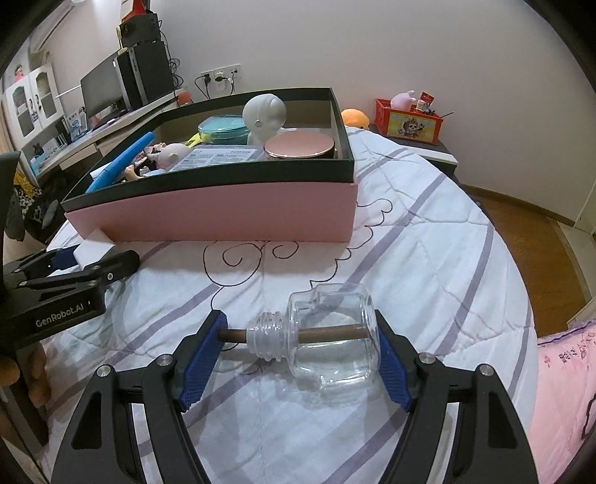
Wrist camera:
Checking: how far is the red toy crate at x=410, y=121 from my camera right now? around 86.3 centimeters
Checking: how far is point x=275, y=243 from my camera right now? around 15.1 centimeters
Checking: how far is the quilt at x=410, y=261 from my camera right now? around 13.1 centimeters
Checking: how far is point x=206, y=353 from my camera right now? around 8.3 centimeters
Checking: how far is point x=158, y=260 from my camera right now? around 15.2 centimeters
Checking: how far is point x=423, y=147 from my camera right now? around 89.2 centimeters
